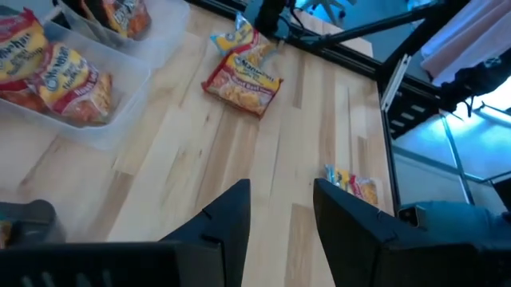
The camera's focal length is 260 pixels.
> Which direction, left or right, aligns the end effector with the packet seen at (240, 84)?
Options: right | left
left
> How much more forward travel do the fingers need to be level with the packet seen at (240, 84)?
Options: 0.438 metres | 0.682 metres
0.438 metres
